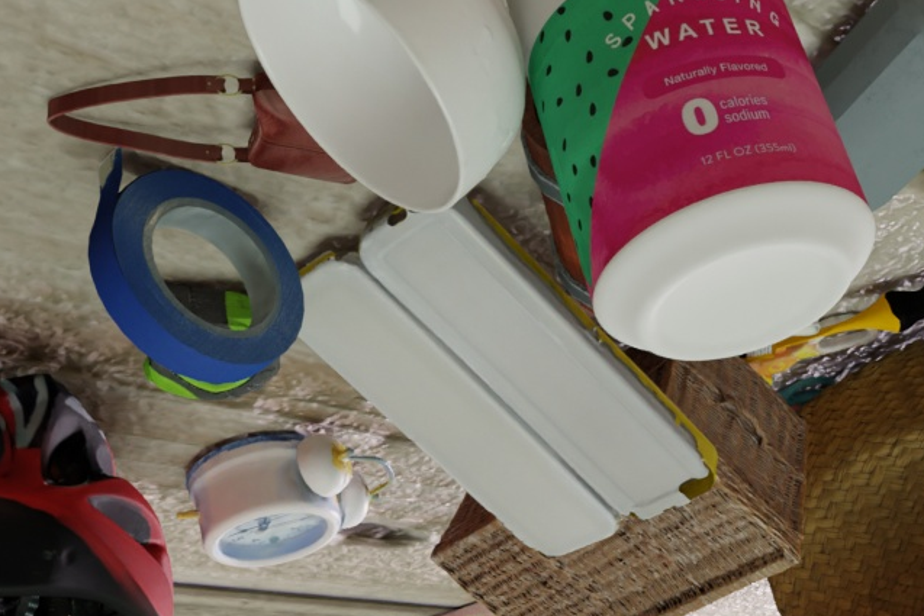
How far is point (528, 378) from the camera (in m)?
0.630
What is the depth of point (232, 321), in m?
0.620
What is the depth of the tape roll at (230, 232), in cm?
53.7
